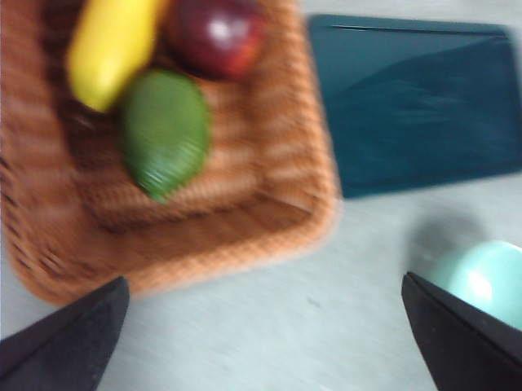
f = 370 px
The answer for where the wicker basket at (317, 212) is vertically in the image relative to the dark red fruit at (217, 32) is down.
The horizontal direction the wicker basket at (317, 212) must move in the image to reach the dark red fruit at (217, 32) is left.
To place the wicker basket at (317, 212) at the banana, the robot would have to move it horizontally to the left in the image.
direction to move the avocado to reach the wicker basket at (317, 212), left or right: right
